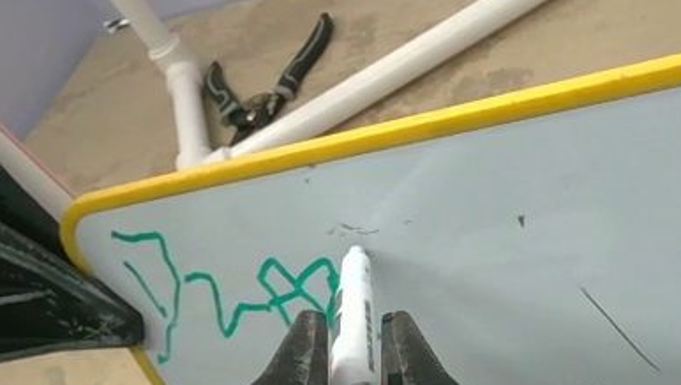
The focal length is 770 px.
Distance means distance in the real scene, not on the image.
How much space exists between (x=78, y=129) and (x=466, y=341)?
0.68 meters

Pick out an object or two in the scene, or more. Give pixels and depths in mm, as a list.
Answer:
- marker (350, 341): 140 mm
- lettering (228, 290): 253 mm

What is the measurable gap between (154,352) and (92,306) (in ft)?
0.10

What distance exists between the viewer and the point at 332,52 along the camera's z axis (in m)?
0.67

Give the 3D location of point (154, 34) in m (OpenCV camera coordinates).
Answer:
(-0.167, -0.141, 0.709)

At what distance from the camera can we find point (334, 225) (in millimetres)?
222

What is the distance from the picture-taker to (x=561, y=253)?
0.20 m

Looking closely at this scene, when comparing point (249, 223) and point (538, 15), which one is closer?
point (249, 223)

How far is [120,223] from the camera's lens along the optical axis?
0.845 ft

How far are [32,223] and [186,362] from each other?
0.242 feet

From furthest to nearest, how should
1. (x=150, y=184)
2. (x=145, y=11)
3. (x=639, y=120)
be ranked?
(x=145, y=11) > (x=150, y=184) > (x=639, y=120)

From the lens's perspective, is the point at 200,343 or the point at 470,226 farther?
the point at 200,343

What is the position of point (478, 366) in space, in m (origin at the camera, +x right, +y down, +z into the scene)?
(0.041, 0.052, 0.225)

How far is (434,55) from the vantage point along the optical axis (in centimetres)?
56.4

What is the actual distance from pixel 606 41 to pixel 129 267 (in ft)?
1.21

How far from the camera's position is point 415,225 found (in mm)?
211

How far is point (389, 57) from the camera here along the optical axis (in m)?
0.57

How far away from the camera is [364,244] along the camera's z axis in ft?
0.72
